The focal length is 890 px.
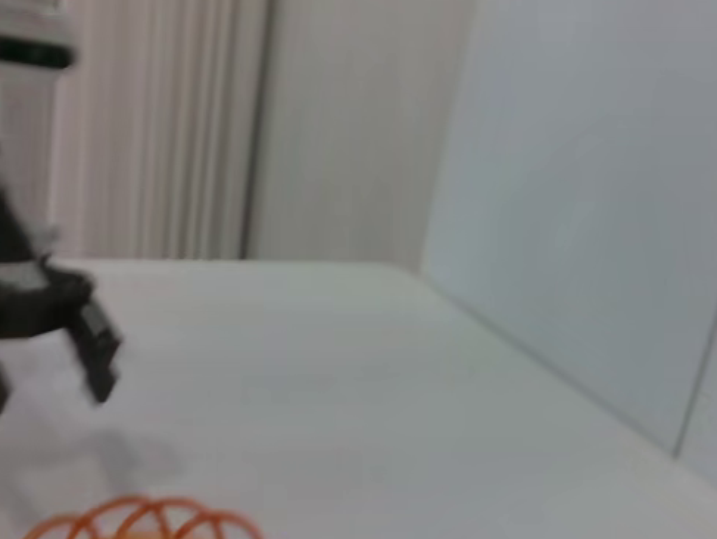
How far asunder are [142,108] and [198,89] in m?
0.119

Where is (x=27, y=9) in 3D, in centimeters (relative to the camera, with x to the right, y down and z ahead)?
(-18.6, -14.6, 50.3)

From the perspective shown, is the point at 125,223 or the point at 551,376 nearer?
the point at 551,376

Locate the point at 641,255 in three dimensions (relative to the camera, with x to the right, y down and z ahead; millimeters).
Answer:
(216, -11, 688)

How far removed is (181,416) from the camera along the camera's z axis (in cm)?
58.8

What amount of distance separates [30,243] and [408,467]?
10.44 inches

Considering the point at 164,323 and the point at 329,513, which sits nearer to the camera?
the point at 329,513

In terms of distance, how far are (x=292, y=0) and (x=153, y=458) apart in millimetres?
1368

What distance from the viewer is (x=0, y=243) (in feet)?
1.560

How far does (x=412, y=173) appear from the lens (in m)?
1.269

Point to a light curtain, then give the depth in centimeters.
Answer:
(158, 83), 177.5 centimeters

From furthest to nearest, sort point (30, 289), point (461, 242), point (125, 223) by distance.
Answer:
point (125, 223), point (461, 242), point (30, 289)

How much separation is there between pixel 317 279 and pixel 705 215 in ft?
1.346

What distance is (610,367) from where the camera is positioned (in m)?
0.713

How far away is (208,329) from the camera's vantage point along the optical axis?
0.743 meters

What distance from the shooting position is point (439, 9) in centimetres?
122.6

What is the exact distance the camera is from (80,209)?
1829mm

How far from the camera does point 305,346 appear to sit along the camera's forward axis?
2.419ft
